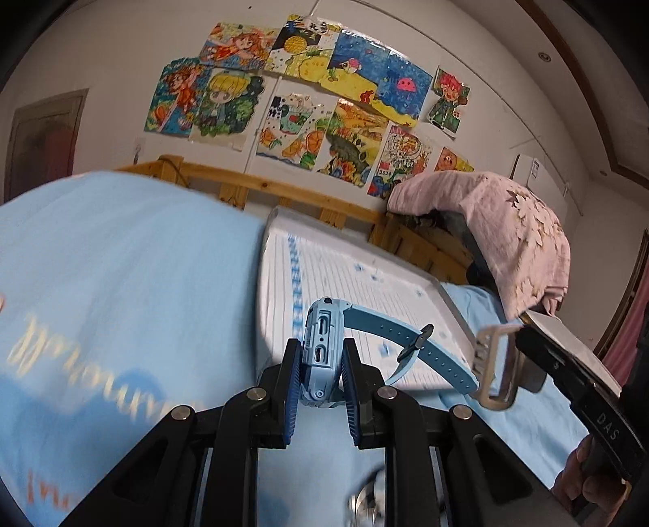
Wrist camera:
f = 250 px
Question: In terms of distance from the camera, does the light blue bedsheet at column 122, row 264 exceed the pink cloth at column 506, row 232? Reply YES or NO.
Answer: NO

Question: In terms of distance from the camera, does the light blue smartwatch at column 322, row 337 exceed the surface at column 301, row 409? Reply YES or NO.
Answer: NO

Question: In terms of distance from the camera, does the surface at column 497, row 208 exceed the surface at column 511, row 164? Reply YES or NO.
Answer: NO

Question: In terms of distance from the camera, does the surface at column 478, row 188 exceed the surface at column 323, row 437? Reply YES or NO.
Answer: YES

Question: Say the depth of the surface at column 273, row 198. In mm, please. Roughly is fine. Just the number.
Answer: 1023

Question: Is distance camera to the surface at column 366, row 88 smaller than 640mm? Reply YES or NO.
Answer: NO

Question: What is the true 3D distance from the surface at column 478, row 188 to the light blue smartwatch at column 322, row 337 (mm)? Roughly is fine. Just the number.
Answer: 735

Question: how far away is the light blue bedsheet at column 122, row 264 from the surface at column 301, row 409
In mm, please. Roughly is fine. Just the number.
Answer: 193

